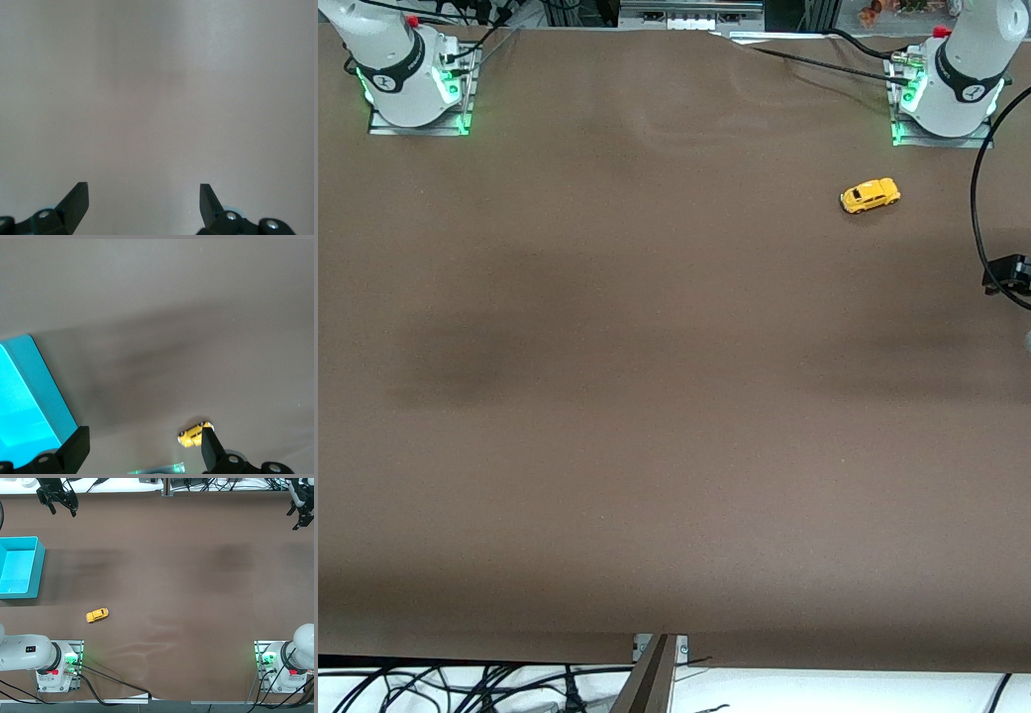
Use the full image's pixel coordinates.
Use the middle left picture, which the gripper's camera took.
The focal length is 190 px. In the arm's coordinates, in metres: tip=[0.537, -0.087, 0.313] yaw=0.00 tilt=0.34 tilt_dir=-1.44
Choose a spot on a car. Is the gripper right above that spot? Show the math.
Car: at (192, 434)
Spot straight below the gripper: (147, 330)
Error right in the picture ≈ 0.119 m
Error up in the picture ≈ -0.313 m
Picture right, in the arm's axes = (cos(yaw), sin(yaw)) = (cos(0.00), sin(0.00)) = (1.000, 0.000)
Picture up, in the arm's axes = (-sin(yaw), cos(yaw)) = (0.000, 1.000)
Move = error right × picture right + error up × picture up = 0.119 × (1.000, 0.000) + (-0.313) × (0.000, 1.000) = (0.119, -0.313) m
Target = tip + move = (0.537, -0.087) + (0.119, -0.313) = (0.656, -0.400) m
Distance to move = √(0.119² + (-0.313)²) = 0.335 m
Lined up (within 0.02 m)? 0.335 ≥ 0.02, so no
